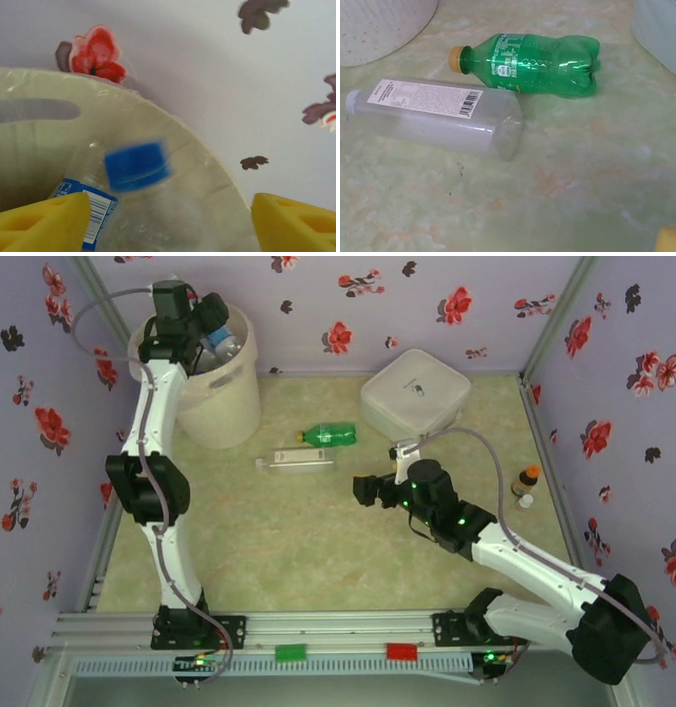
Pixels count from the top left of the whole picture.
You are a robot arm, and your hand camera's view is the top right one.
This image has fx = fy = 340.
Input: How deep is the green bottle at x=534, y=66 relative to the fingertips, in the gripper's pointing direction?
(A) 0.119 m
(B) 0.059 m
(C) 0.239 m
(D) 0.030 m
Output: (C)
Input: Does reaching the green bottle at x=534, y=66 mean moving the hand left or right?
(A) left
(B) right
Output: (B)
